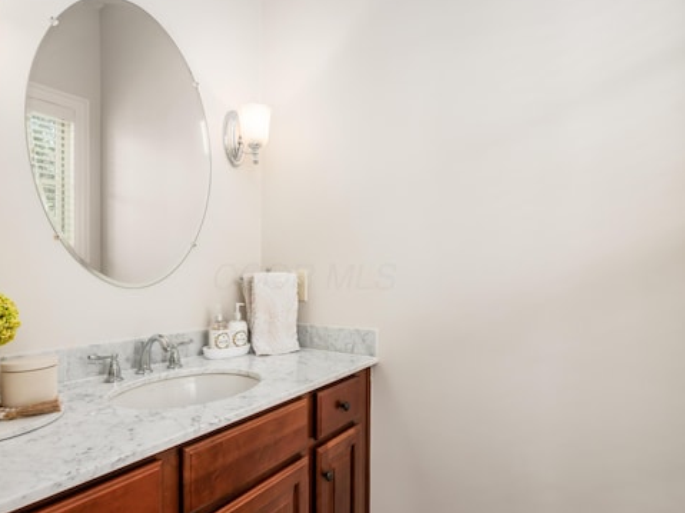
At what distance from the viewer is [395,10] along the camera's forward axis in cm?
156

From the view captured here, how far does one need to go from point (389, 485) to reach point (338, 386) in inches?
18.3

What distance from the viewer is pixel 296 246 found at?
1.74 meters

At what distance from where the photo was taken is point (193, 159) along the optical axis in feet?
5.00

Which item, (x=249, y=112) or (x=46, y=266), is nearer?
(x=46, y=266)

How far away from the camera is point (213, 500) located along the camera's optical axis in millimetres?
853

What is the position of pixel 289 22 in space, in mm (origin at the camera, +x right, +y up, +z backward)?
(-225, 964, -1786)

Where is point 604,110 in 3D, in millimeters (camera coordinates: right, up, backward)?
(689, 385, -1220)

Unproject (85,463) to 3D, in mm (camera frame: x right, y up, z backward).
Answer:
(-413, -333, -632)

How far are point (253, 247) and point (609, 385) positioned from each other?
1311mm

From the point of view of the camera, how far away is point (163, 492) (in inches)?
29.7

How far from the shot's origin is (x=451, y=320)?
1.41 metres

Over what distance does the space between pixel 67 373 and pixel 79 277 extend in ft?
0.87

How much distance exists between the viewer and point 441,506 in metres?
1.40

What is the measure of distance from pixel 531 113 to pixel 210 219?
3.66 feet

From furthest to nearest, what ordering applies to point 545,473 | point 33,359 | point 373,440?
1. point 373,440
2. point 545,473
3. point 33,359

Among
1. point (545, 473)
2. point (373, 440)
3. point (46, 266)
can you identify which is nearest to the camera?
point (46, 266)

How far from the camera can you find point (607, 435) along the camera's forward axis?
1194 mm

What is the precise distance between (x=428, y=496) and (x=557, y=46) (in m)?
1.43

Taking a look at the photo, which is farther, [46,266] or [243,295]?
[243,295]

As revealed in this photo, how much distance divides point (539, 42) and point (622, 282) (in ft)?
2.35

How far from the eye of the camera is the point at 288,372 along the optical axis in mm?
1288

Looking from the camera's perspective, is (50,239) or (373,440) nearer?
(50,239)
